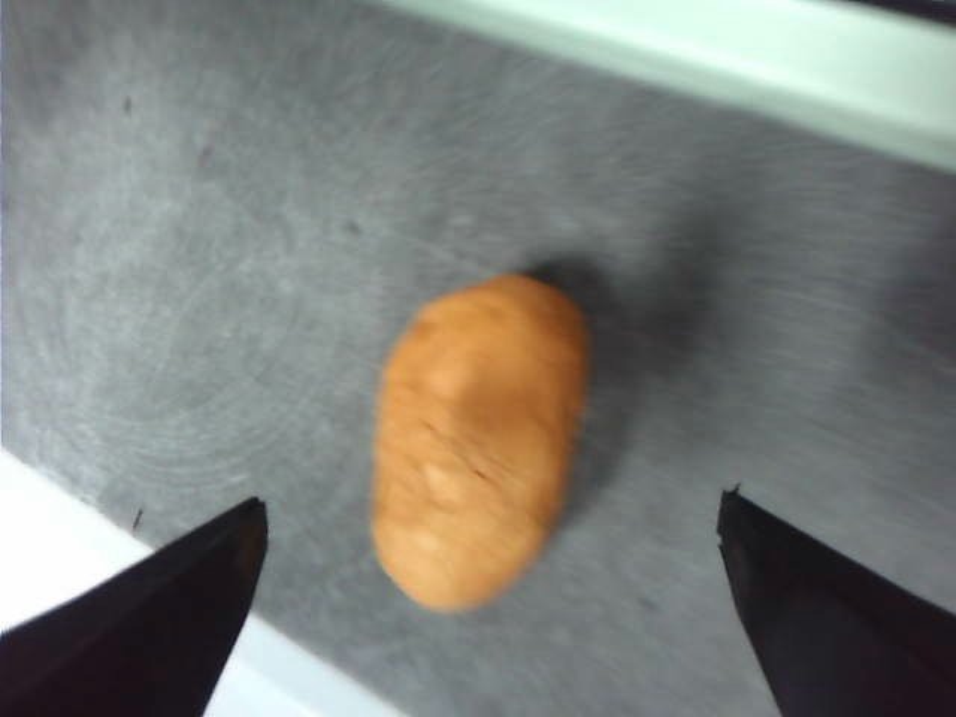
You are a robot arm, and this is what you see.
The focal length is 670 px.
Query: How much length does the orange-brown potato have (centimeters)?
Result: 8.8 cm.
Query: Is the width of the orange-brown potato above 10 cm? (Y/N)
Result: N.
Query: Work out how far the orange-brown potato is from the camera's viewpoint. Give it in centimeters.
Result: 16.3 cm.
